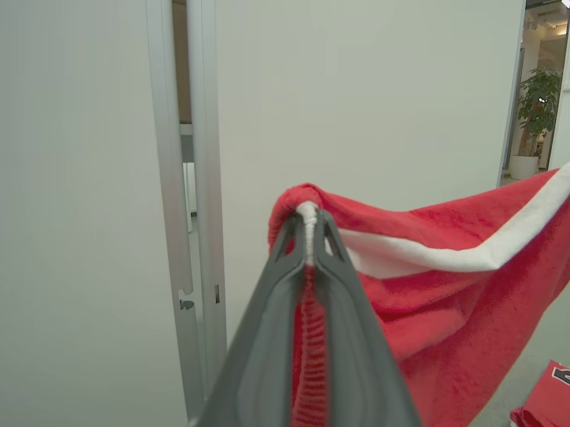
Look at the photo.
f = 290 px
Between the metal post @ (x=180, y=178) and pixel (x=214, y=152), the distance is 6.3 centimetres.
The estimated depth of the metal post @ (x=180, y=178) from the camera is 43.1 centimetres.
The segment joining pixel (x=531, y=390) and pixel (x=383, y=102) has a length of 56.9 centimetres.
